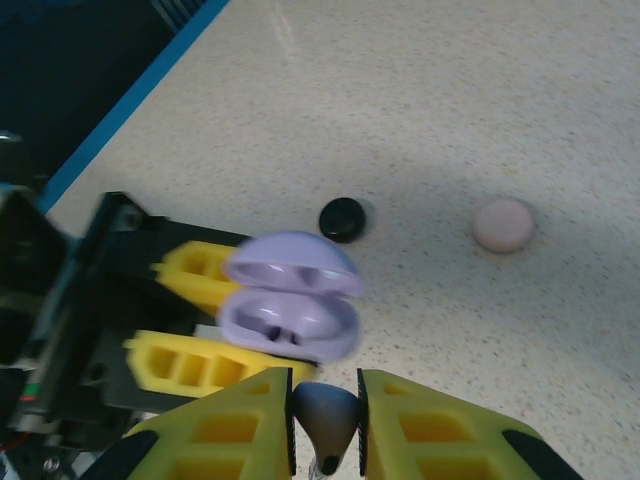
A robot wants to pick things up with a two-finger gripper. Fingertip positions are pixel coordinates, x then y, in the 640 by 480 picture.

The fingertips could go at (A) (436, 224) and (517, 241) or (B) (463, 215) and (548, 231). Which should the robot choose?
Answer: B

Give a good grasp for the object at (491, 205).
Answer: [[461, 224], [546, 233]]

